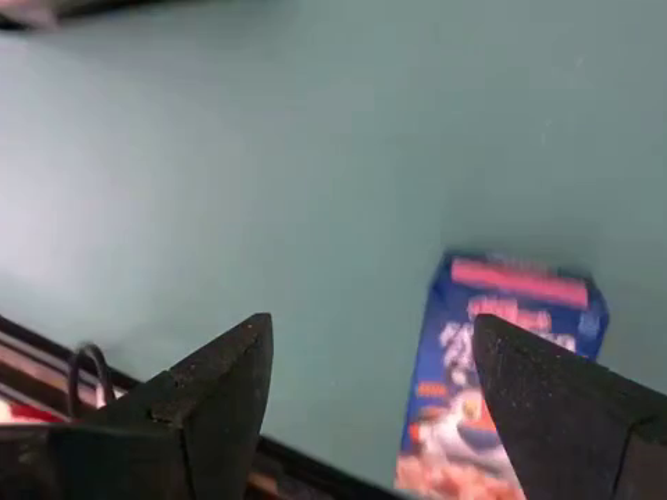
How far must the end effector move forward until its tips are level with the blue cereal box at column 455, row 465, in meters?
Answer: 0.072m
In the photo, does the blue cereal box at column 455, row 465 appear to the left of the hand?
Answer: no
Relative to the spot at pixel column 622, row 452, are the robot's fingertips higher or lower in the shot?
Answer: higher
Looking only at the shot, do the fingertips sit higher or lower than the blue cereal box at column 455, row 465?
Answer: higher
